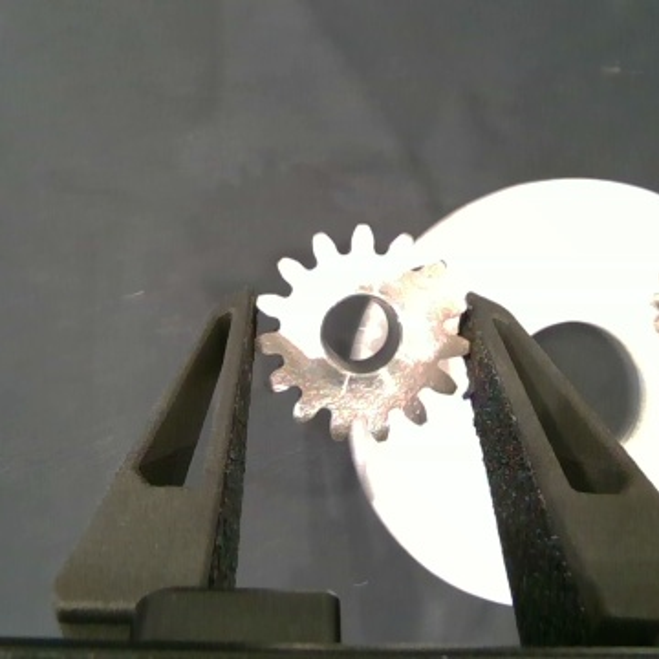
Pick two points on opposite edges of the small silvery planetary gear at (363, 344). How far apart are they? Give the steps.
Actual span ≈ 3.9 cm
Opposite edges: (363, 226), (363, 425)
Apparent span = 425 − 226 = 199 px
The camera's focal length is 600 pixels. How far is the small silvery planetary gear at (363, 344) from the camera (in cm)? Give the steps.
Depth = focal length × actual span ÷ apparent span = 600 × 3.9 ÷ 199 = 11.8 cm
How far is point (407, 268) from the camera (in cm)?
11.4
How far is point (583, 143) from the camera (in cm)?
18.9
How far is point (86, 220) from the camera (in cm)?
18.4
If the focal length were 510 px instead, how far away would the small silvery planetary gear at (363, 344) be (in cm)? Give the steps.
Depth = focal length × actual span ÷ apparent span = 510 × 3.9 ÷ 199 = 10.0 cm
